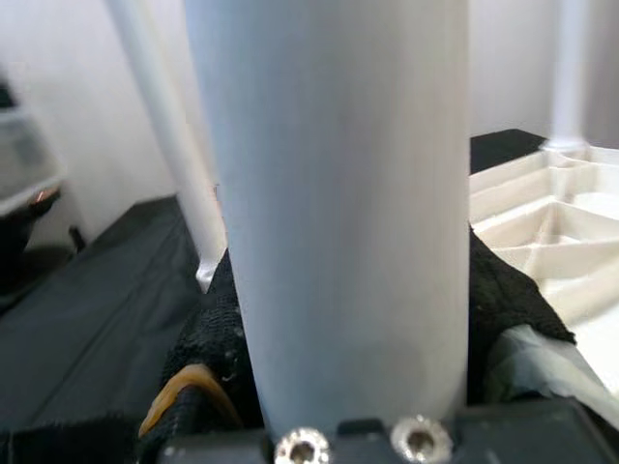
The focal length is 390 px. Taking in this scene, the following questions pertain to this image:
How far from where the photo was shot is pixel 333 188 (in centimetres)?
5.6

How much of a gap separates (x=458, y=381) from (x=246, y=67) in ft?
0.186

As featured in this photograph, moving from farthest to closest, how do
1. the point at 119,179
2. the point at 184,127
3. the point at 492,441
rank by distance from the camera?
the point at 119,179
the point at 184,127
the point at 492,441

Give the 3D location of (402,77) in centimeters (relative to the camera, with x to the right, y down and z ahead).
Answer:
(1.3, -2.0, 5.3)

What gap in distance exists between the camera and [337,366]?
0.186ft

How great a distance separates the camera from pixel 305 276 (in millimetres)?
58

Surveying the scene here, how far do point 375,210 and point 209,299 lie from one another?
33mm

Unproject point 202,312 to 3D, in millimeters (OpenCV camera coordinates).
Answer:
(-18, 14, 67)

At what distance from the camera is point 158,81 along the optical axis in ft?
1.094

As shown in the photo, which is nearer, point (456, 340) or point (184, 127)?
point (456, 340)

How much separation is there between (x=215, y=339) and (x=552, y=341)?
0.172 ft

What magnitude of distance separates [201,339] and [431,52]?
55mm

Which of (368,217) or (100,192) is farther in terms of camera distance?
(100,192)

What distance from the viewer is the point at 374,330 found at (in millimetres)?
57

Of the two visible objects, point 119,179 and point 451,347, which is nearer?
point 451,347

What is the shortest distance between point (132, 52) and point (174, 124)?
0.212 feet

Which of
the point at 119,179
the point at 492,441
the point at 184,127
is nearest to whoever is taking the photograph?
the point at 492,441

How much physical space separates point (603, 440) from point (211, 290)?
0.207 ft

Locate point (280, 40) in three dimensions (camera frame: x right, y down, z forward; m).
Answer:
(-0.004, -0.024, 0.051)

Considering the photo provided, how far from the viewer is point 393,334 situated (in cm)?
5.8

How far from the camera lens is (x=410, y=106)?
5.5 centimetres

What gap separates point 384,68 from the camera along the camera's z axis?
0.052 metres

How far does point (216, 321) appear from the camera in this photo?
64mm
